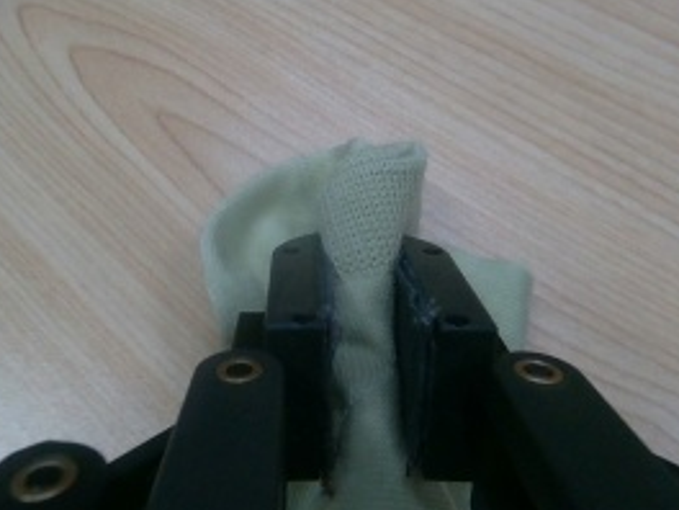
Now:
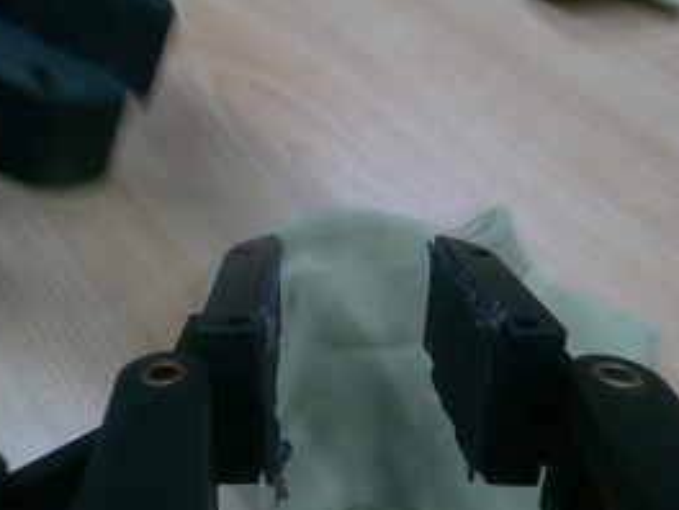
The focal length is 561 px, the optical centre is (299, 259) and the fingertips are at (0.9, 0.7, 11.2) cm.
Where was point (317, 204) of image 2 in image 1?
[191, 177]
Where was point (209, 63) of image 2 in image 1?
[61, 32]
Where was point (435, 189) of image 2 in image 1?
[328, 145]
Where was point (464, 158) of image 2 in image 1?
[358, 107]
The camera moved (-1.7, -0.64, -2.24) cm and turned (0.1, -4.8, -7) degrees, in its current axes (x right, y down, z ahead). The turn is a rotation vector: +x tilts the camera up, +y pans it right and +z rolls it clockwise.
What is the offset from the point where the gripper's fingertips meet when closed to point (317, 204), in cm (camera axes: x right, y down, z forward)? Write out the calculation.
Match in image 1: (191, 177)
Lens distortion: small
Corrected for the turn = (191, 177) rotated by (-0.1, 4.8, 7) degrees = (250, 169)
Shift in x = 250 - 317 = -67 px
Pixels from centre = 250 - 299 = -49 px
Depth = (focal length * move right - pixels from centre * move ahead) / shift = (561 * (-1.7) - (-49) * (-2.24)) / (-67) = (-953.7 - 109.76) / (-67) = -1063.46 / (-67) = 15.9 cm
Right of the camera = (x - centre x) * depth / focal length = (317 - 299) * 15.9 / 561 = 0.5 cm
Down from the camera = (y - centre y) * depth / focal length = (204 - 259) * 15.9 / 561 = -1.6 cm
From the fingertips = (right, down, depth) - fingertips = (0.5, -1.6, 15.9) - (0.9, 0.7, 11.2) = (-0.4, -2.3, 4.7) cm
Between the fingers? no
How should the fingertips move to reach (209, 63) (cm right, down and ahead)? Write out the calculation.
Match in image 1: (61, 32)
Lens distortion: small
Corrected for the turn = (61, 32) rotated by (-0.1, 4.8, 7) degrees = (143, 16)
Shift in x = 143 - 209 = -66 px
Pixels from centre = 143 - 299 = -156 px
Depth = (focal length * move right - pixels from centre * move ahead) / shift = (561 * (-1.7) - (-156) * (-2.24)) / (-66) = (-953.7 - 349.44) / (-66) = -1303.14 / (-66) = 19.7 cm
Right of the camera = (x - centre x) * depth / focal length = (209 - 299) * 19.7 / 561 = -3.2 cm
Down from the camera = (y - centre y) * depth / focal length = (63 - 259) * 19.7 / 561 = -6.9 cm
From the fingertips = (right, down, depth) - fingertips = (-3.2, -6.9, 19.7) - (0.9, 0.7, 11.2) = (-4.1, -7.6, 8.5) cm
Between the fingers? no
